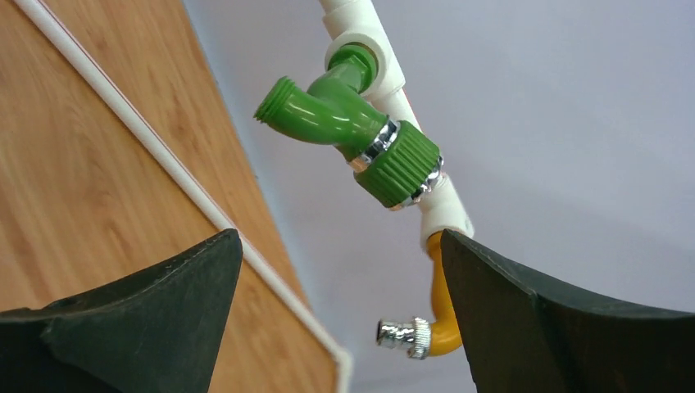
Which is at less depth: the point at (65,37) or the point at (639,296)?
The point at (65,37)
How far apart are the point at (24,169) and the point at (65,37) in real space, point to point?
7.3 in
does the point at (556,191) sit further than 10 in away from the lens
Yes
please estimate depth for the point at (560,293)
3.1 in
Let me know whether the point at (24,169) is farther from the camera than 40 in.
No
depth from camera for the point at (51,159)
15.7 in
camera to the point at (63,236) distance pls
15.1 in
